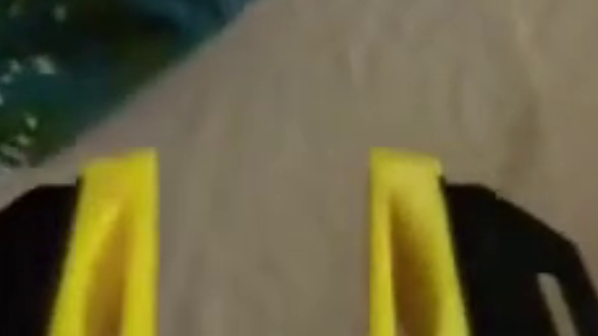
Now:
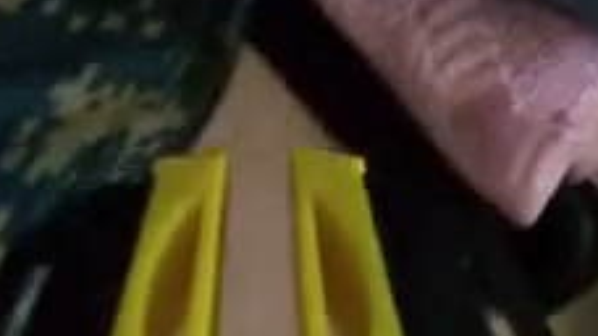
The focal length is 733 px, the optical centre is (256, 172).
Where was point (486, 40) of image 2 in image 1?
out of view
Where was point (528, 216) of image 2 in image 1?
out of view
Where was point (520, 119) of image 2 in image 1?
out of view
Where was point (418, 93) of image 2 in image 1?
out of view
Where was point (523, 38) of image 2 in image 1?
out of view
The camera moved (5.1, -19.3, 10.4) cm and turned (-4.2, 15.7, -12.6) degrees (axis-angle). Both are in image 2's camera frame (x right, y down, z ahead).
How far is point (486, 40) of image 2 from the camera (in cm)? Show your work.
Match in image 1: out of view, so can't triangulate
Depth by eye ≈ 24.8 cm
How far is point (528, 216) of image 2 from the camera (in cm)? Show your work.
Match in image 1: out of view, so can't triangulate
Depth by eye ≈ 23.9 cm
